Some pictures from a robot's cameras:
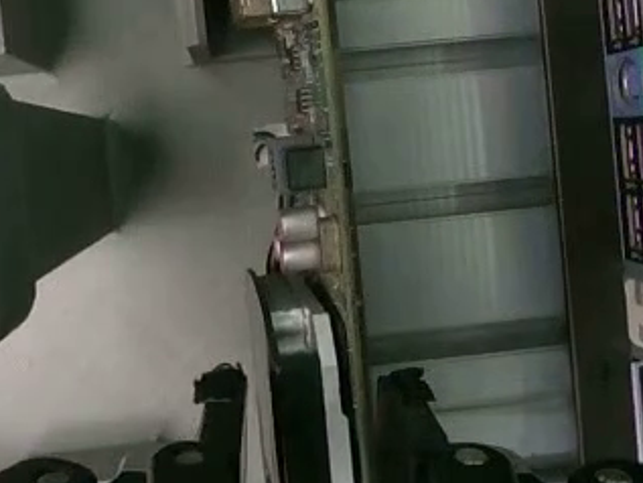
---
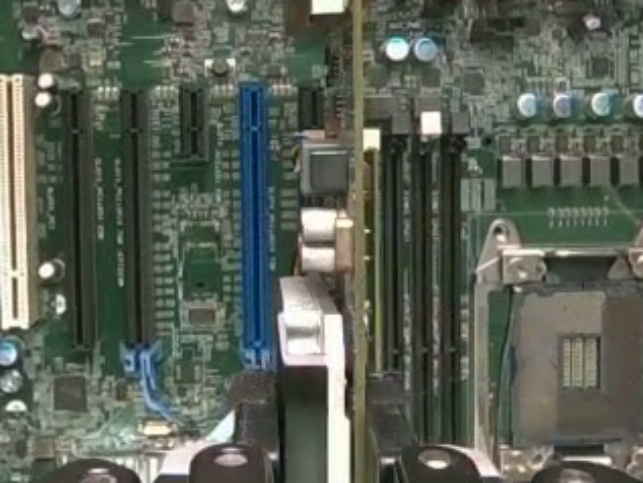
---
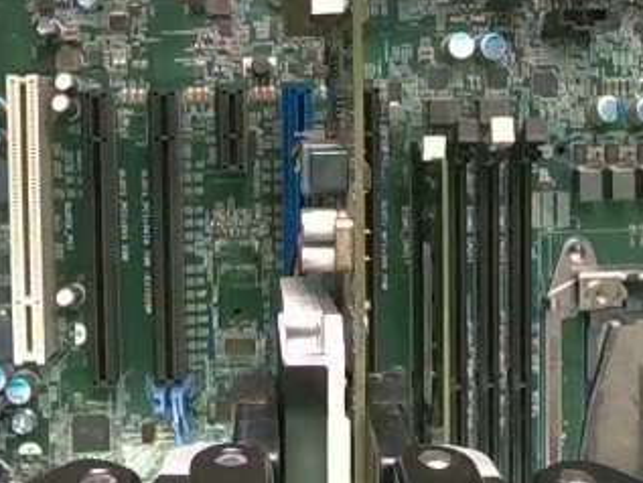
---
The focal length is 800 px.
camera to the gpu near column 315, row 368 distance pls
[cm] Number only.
13.3
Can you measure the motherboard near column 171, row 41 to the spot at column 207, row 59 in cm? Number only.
1.3
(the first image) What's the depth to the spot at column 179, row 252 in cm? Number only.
21.5
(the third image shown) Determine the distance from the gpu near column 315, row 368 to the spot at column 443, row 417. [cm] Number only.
13.6
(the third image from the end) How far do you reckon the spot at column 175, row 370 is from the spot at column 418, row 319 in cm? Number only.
6.9
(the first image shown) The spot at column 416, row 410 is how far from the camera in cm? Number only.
13.7
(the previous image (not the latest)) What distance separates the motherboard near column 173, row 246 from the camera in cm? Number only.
28.0
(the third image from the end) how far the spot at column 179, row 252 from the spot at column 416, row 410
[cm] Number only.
9.8
